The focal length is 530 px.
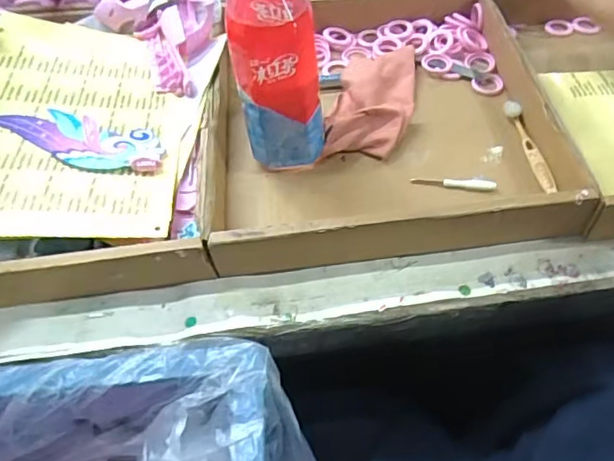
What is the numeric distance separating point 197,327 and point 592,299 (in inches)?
13.82

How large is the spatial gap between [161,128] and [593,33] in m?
0.565

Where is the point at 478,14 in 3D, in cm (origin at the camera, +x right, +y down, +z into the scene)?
(22.6, -28.6, 67.7)

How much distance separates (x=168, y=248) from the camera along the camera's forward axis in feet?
1.462

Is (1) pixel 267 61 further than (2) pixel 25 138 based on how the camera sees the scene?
No

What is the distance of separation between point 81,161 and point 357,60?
13.41 inches

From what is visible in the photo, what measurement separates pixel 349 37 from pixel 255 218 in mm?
311

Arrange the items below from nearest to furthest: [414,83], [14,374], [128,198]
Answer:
[14,374]
[128,198]
[414,83]

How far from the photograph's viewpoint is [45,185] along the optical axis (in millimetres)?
495

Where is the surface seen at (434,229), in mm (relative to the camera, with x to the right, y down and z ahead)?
(111, -1, 452)

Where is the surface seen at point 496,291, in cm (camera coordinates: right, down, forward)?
(16.9, 5.4, 45.7)

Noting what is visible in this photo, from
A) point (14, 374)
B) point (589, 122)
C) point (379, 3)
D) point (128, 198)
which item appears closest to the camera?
point (14, 374)

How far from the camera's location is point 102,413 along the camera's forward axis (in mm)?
453

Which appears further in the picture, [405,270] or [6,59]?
[6,59]

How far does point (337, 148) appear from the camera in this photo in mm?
558

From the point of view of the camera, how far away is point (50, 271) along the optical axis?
448 mm

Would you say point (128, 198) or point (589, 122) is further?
point (589, 122)

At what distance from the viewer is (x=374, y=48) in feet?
2.213

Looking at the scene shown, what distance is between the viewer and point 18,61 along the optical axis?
1.982 ft

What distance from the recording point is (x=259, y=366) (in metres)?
0.413

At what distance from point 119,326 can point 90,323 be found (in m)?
0.026

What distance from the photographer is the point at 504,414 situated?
1.700ft

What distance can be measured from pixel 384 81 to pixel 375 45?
3.42 inches
